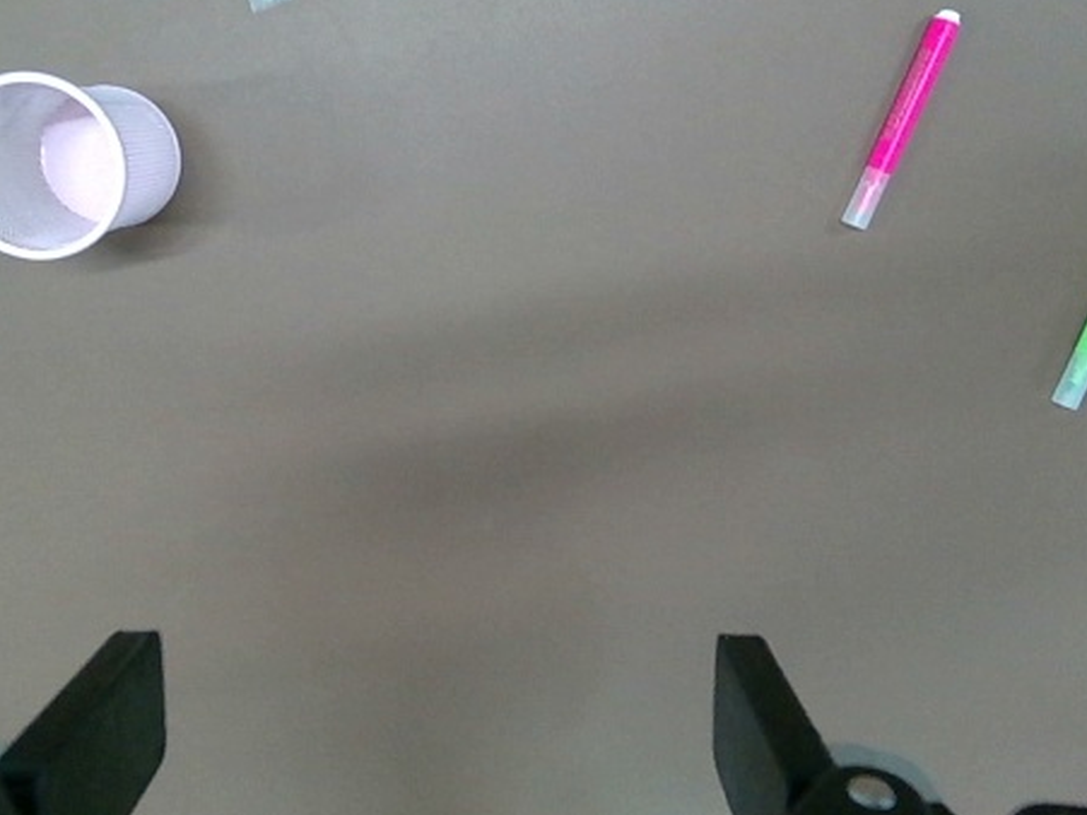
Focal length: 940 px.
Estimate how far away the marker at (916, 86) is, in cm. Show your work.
Physical size ≈ 13.3 cm
Edge pixels: (854, 227), (951, 9)
Size in pixels = √((951 − 854)² + (227 − 9)²) = 239 px
Depth = focal length × physical size / size in pixels = 940 × 13.3 / 239 = 52.3 cm
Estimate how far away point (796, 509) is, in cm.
58.7
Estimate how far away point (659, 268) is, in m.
0.557
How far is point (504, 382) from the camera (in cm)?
57.0
